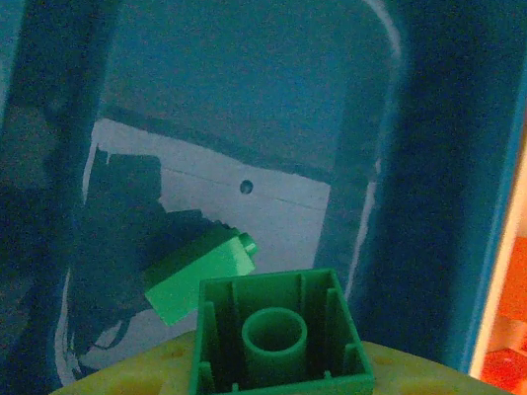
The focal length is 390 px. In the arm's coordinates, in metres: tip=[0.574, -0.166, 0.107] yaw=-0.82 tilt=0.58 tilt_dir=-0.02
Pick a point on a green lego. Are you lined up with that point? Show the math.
Green lego: at (222, 253)
Where the gripper would land: (283, 358)
Offset right in the image ≈ -0.001 m
Offset up in the image ≈ 0.018 m
Image right, in the arm's axes = (cos(yaw), sin(yaw)) = (cos(-0.82), sin(-0.82)) = (0.682, -0.731)
Image up, in the arm's axes = (-sin(yaw), cos(yaw)) = (0.731, 0.682)
Move = offset right × image right + offset up × image up = -0.001 × (0.682, -0.731) + 0.018 × (0.731, 0.682) = (0.012, 0.013) m
New position = tip + move = (0.574, -0.166) + (0.012, 0.013) = (0.586, -0.153) m
Distance to move = √(0.012² + 0.013²) = 0.018 m
Lined up (within 0.02 m)? 0.018 < 0.02, so yes
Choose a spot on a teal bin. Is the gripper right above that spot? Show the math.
Teal bin: at (336, 119)
Where the gripper would land: (283, 358)
Offset right in the image ≈ 0.062 m
Offset up in the image ≈ 0.075 m
Image right, in the arm's axes = (cos(yaw), sin(yaw)) = (cos(-0.82), sin(-0.82)) = (0.682, -0.731)
Image up, in the arm's axes = (-sin(yaw), cos(yaw)) = (0.731, 0.682)
Move = offset right × image right + offset up × image up = 0.062 × (0.682, -0.731) + 0.075 × (0.731, 0.682) = (0.097, 0.006) m
New position = tip + move = (0.574, -0.166) + (0.097, 0.006) = (0.671, -0.160) m
Distance to move = √(0.097² + 0.006²) = 0.097 m
Lined up (within 0.02 m)? 0.097 ≥ 0.02, so no
